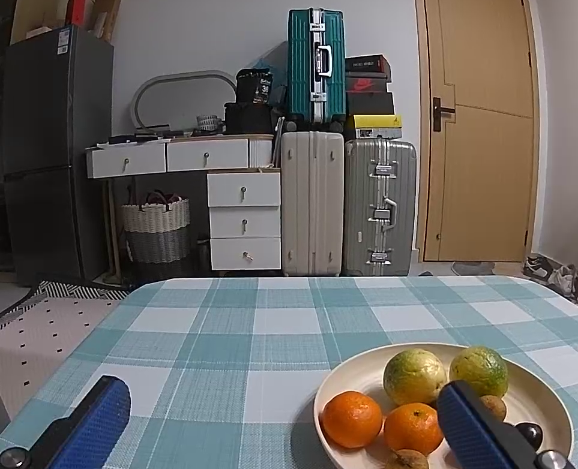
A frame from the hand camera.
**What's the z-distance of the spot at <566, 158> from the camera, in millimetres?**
Somewhere near 1911 millimetres.

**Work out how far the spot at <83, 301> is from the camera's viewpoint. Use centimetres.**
Depth: 157.8 centimetres.

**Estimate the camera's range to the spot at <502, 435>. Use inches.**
About 2.7 inches.

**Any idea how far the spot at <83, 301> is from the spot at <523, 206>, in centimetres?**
~277.0 centimetres

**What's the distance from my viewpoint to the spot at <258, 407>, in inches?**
I'd estimate 10.5 inches.

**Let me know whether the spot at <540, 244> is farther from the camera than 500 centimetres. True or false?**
False.

